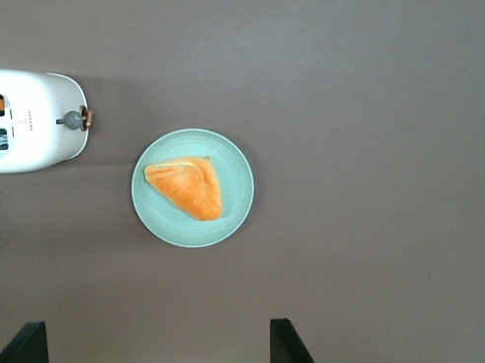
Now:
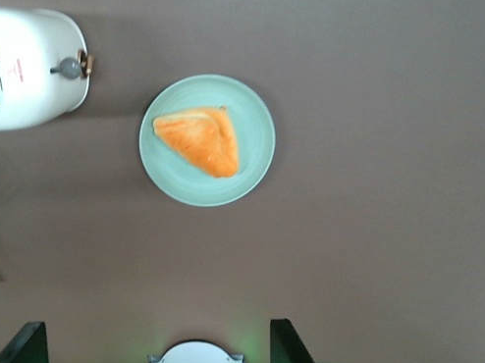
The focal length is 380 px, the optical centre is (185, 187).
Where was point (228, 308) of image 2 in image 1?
[214, 351]
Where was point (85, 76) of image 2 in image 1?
[85, 128]
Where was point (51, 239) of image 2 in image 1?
[45, 280]
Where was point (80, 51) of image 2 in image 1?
[82, 107]
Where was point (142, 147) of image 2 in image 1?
[134, 193]
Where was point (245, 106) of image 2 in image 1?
[227, 156]
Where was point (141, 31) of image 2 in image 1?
[136, 91]
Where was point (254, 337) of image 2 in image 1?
out of view
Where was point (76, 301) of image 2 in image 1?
[65, 344]
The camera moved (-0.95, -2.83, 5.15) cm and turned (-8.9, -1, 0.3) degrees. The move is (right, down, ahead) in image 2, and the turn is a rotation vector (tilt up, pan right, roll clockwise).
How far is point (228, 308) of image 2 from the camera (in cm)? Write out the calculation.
Match in image 1: (214, 351)
Lens distortion: small
With the camera's turn undone = (214, 351) rotated by (8.9, 1, -0.3) degrees = (220, 285)
Parallax in y = 285 - 308 = -23 px
Pixels from centre = 285 - 187 = 98 px
Depth = (focal length × move down - pixels from centre × move ahead) / parallax = (380 × (-2.83) - 98 × 5.15) / (-23) = (-1075.4 - 504.7) / (-23) = -1580.1 / (-23) = 68.7 cm
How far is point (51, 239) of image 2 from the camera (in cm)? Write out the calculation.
Match in image 1: (45, 280)
Lens distortion: small
With the camera's turn undone = (45, 280) rotated by (8.9, 1, -0.3) degrees = (56, 220)
Parallax in y = 220 - 239 = -19 px
Pixels from centre = 220 - 187 = 33 px
Depth = (focal length × move down - pixels from centre × move ahead) / parallax = (380 × (-2.83) - 33 × 5.15) / (-19) = (-1075.4 - 169.95) / (-19) = -1245.35 / (-19) = 65.5 cm
